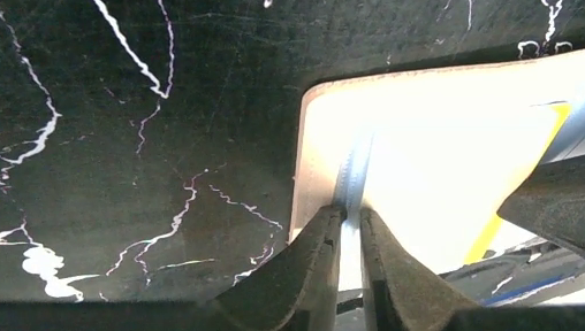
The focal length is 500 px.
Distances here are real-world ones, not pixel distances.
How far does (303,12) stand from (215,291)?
114 millimetres

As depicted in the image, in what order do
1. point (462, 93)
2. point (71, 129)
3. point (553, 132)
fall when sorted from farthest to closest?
1. point (553, 132)
2. point (462, 93)
3. point (71, 129)

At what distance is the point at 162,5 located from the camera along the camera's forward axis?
80mm

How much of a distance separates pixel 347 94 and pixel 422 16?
0.90 inches

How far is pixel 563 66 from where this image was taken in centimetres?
11.9

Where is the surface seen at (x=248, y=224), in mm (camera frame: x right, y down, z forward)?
(-12, 17, 144)

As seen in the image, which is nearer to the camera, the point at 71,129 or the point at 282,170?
the point at 71,129

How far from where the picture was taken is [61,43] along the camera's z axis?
0.266 ft

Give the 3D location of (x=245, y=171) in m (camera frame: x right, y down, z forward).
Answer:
(-0.011, 0.002, 0.123)

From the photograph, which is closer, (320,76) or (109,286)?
(320,76)

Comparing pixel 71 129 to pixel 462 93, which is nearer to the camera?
pixel 71 129

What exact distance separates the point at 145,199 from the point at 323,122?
0.147 ft

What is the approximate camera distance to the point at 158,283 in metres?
0.156

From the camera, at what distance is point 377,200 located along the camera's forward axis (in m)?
0.143

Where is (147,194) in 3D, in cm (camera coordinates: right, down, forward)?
(-3.3, 0.7, 11.9)

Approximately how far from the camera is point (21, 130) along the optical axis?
0.093m

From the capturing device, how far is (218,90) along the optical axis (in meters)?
0.099

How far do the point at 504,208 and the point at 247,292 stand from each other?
10.2 cm

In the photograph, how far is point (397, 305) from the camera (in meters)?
0.075

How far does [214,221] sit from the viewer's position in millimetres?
137

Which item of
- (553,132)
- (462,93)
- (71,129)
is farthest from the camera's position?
(553,132)

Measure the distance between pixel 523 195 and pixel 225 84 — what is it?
3.93 inches
